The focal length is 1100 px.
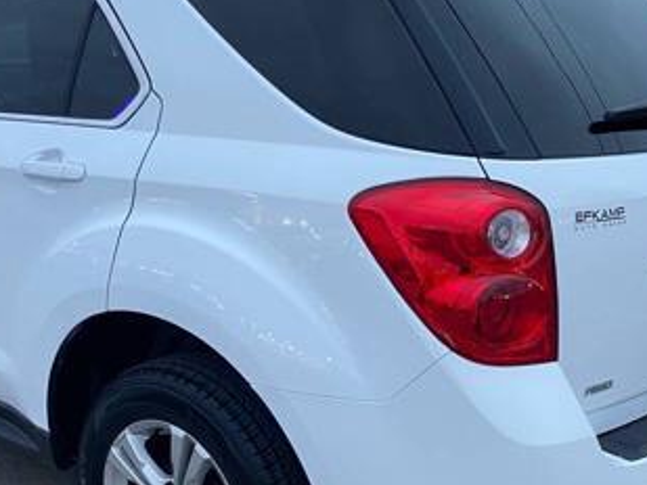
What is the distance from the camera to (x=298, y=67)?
2521 millimetres

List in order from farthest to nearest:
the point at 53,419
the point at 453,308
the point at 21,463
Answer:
the point at 21,463
the point at 53,419
the point at 453,308

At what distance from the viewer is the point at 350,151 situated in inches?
93.8

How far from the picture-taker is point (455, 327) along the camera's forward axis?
225 centimetres

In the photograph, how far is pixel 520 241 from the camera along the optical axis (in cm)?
228

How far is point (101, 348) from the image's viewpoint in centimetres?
294

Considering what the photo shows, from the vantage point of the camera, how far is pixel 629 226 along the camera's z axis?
2.43 metres

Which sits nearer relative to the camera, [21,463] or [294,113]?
[294,113]

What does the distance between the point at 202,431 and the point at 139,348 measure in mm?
457

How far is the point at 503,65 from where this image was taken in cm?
245

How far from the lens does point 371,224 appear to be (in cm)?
229

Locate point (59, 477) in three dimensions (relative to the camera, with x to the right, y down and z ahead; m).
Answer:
(-0.93, 0.83, 3.80)

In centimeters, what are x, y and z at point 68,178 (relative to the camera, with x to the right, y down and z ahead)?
(-66, -17, 282)

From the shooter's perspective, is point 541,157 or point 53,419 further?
point 53,419

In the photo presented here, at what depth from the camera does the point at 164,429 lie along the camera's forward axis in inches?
107

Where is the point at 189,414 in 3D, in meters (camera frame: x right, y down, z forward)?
(-0.32, 0.41, 2.59)

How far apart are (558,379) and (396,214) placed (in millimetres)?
482

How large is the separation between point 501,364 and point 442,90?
0.59 metres

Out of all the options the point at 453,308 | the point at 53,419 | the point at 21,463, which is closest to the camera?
the point at 453,308

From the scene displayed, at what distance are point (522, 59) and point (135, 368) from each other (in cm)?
120

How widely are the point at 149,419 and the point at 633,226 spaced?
123 cm

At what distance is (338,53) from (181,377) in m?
0.84
